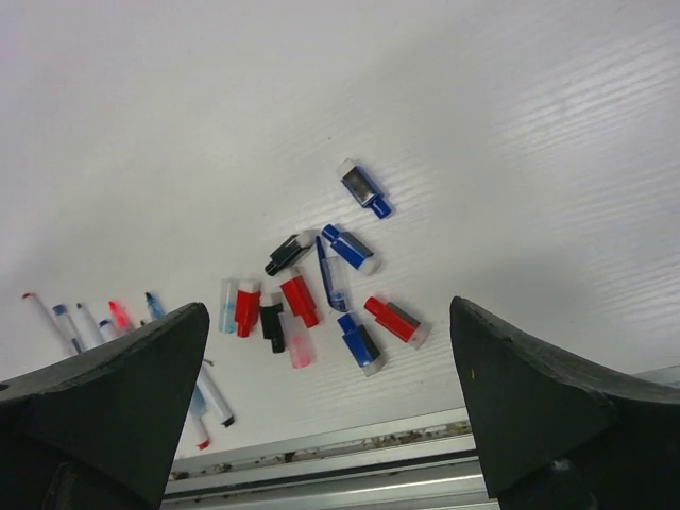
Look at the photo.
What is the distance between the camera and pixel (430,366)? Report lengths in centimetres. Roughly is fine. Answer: Its depth is about 25 centimetres.
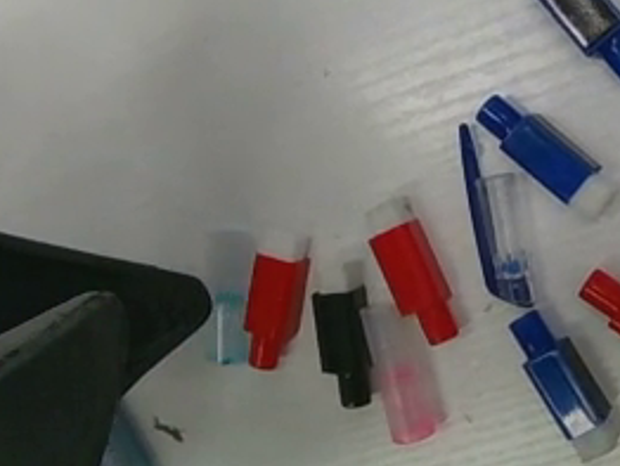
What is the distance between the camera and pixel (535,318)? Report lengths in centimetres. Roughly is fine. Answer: Its depth is about 24 centimetres.
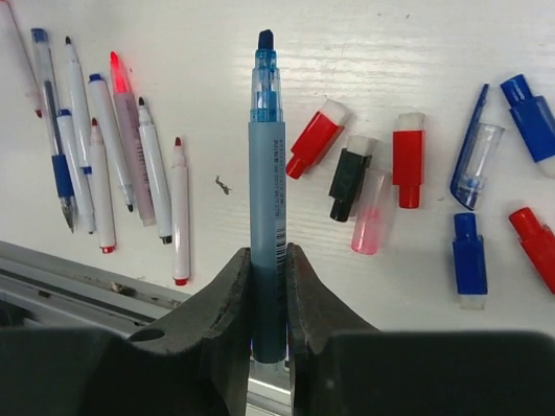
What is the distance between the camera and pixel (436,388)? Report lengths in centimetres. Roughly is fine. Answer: Its depth is about 3 centimetres.
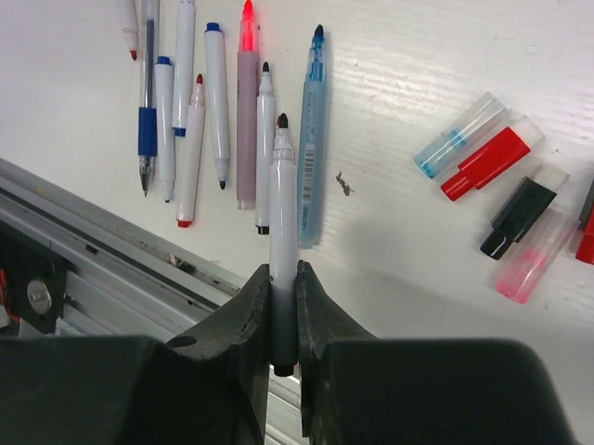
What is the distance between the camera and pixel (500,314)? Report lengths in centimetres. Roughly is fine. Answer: Its depth is about 16 centimetres.
